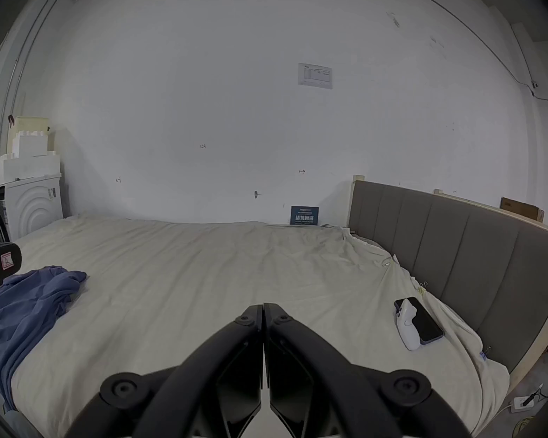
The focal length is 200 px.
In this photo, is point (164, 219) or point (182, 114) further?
point (164, 219)

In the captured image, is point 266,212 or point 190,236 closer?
point 190,236

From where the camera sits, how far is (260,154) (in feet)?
3.722

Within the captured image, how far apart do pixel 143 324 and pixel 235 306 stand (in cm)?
22.8

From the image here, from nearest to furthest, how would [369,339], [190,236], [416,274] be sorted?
[369,339]
[416,274]
[190,236]

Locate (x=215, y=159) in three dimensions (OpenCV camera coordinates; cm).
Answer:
(-34.5, -35.5, 112.2)

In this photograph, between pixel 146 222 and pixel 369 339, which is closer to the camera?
pixel 369 339

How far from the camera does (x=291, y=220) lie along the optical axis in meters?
1.246

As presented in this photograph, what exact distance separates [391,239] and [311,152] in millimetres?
699

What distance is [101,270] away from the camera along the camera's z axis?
0.481 metres

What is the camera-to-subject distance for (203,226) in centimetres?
106.5

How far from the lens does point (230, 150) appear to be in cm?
111.6

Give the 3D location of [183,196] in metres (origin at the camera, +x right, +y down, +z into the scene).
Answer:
(-0.567, -0.140, 1.159)

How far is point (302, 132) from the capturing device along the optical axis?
1119mm

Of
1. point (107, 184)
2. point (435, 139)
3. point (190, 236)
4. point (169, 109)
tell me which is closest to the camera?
point (190, 236)

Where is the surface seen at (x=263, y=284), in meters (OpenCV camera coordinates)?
(-0.031, 0.190, 0.559)

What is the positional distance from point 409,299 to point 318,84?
1218mm

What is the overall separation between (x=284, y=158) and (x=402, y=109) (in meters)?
0.960

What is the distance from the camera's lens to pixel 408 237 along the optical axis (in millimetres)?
607

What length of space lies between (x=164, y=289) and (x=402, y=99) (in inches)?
68.34

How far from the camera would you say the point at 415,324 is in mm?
361

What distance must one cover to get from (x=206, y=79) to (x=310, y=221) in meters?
1.120

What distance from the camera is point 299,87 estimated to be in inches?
41.10
